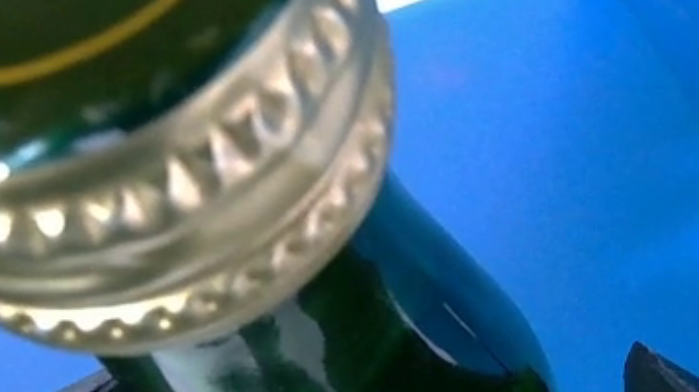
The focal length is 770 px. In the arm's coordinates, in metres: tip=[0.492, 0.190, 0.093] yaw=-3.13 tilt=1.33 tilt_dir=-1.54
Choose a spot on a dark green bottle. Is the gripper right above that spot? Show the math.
Dark green bottle: pixel (89, 63)
Spot straight below the gripper: (401, 365)
Gap right in the picture ≈ -0.009 m
Gap up in the picture ≈ -0.010 m, after correcting for the viewing angle (in raw pixels, the point is above the landing spot)
Picture right, in the arm's axes = (cos(yaw), sin(yaw)) = (cos(-3.13), sin(-3.13)) = (-1.000, -0.012)
Picture up, in the arm's axes = (-sin(yaw), cos(yaw)) = (0.012, -1.000)
Move = gap right · picture right + gap up · picture up = -0.009 · (-1.000, -0.012) + (-0.010) · (0.012, -1.000) = (0.009, 0.010) m
Goal = tip + move = (0.492, 0.190) + (0.009, 0.010) = (0.501, 0.200) m
Length of the move = √(0.009² + 0.010²) = 0.013 m
Lined up (within 0.02 m)? 0.013 < 0.02, so yes
